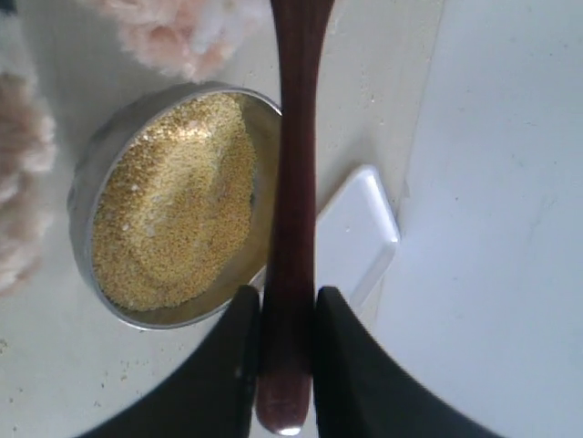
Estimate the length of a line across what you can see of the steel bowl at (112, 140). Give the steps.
True span ≈ 12.8 cm
Edge pixels: (159, 328), (181, 85)
Span in pixels = √((181 − 159)² + (328 − 85)²) = 244 px
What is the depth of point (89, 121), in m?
0.237
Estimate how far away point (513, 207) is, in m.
0.446
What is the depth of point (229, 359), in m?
0.081
